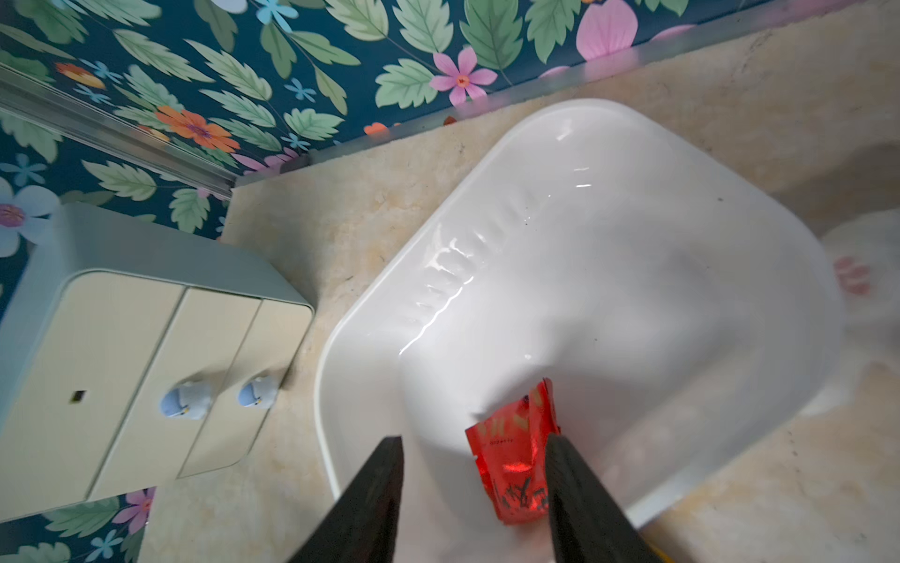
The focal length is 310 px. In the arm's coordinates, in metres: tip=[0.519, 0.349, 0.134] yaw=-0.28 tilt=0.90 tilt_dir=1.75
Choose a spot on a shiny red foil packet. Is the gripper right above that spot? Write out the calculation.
Shiny red foil packet: pixel (507, 440)
Spot straight below the gripper: (538, 427)
Error right in the picture ≈ -0.019 m
Error up in the picture ≈ -0.007 m
Picture right, in the arm's axes = (cos(yaw), sin(yaw)) = (cos(-0.28), sin(-0.28)) = (0.961, -0.276)
Picture up, in the arm's axes = (-sin(yaw), cos(yaw)) = (0.276, 0.961)
Move = error right × picture right + error up × picture up = -0.019 × (0.961, -0.276) + (-0.007) × (0.276, 0.961) = (-0.020, -0.001) m
Target = tip + move = (0.519, 0.349) + (-0.020, -0.001) = (0.499, 0.348) m
Distance to move = √((-0.020)² + (-0.001)²) = 0.02002 m
Lined up (within 0.02 m)? 0.02002 ≥ 0.02, so no
